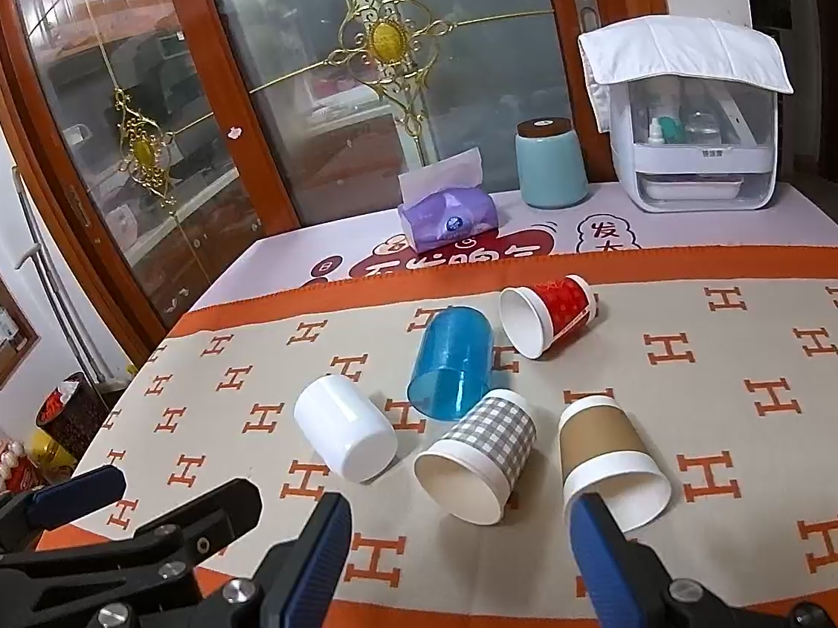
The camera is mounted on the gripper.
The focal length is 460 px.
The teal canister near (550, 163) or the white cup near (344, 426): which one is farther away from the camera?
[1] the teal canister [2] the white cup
1
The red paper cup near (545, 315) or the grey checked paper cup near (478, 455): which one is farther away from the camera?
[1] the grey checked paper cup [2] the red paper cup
2
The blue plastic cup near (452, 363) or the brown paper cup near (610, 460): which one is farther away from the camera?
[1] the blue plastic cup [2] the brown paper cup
1
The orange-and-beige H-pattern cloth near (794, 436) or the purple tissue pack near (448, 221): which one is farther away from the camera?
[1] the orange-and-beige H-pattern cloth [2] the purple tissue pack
2
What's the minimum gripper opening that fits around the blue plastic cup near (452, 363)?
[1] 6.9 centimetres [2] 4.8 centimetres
1
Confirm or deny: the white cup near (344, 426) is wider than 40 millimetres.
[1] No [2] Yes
2
